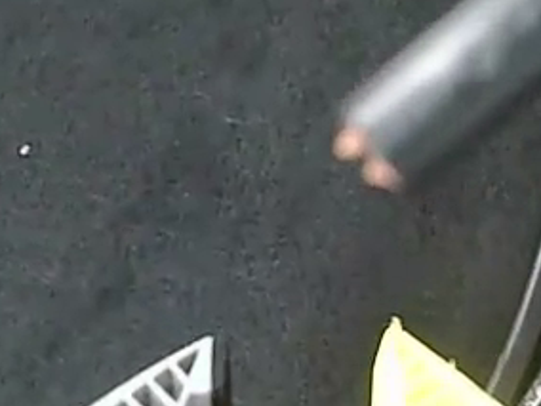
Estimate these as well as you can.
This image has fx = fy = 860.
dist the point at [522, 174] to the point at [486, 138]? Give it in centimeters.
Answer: 0.9 centimeters.
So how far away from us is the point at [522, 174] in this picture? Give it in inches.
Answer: 5.9 inches.
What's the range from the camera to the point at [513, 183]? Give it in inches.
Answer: 5.9 inches.
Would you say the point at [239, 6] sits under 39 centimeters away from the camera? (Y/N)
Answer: Y.
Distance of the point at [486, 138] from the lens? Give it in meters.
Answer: 0.153 meters.
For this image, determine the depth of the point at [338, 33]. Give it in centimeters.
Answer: 16.4 centimeters.
